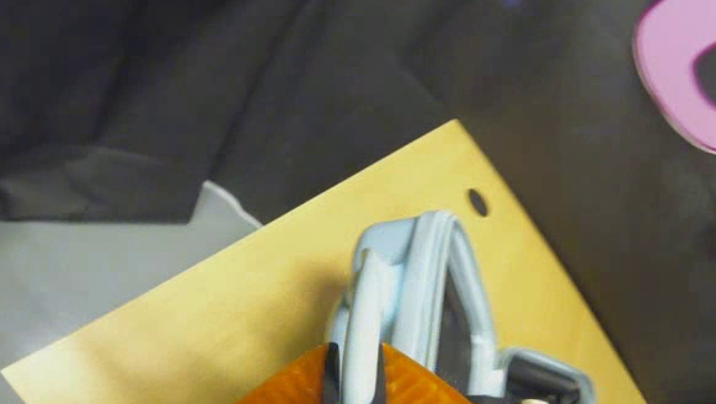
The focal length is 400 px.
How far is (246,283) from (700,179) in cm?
66.6

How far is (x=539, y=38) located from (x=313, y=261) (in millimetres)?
511

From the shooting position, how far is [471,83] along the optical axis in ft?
2.098

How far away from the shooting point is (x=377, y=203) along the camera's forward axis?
0.453 meters

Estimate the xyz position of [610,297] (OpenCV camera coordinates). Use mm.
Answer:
(509, 222, 656)

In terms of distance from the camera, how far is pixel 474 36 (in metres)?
0.587

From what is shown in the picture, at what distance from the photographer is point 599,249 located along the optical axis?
2.077ft

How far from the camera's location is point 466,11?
56.7 cm

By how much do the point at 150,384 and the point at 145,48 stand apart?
57.6 centimetres

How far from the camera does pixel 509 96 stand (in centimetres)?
61.0

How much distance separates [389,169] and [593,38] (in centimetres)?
39.2

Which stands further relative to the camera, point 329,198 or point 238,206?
point 238,206

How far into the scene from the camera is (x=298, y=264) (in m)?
0.340

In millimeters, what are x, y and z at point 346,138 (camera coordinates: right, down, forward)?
(-25, -153, 829)

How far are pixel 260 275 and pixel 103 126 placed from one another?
57.1cm

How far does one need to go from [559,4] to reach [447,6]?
19.1 cm

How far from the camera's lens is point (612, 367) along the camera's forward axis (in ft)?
2.105

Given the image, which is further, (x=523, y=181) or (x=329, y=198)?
(x=523, y=181)

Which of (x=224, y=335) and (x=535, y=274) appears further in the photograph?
(x=535, y=274)

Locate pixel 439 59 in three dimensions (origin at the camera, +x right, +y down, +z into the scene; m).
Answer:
(0.145, -0.286, 0.646)

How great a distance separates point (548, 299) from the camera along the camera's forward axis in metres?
0.601

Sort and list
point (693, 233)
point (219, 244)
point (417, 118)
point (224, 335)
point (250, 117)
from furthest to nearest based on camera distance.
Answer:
point (219, 244) > point (250, 117) > point (417, 118) > point (693, 233) > point (224, 335)

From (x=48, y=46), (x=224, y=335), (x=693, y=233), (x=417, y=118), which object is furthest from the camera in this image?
(x=417, y=118)
